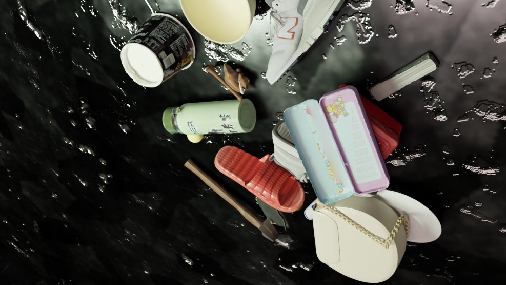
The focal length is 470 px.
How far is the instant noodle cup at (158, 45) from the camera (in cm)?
101.5
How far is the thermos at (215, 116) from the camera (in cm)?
110.2
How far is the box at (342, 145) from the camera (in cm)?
90.0
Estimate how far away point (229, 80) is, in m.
0.99
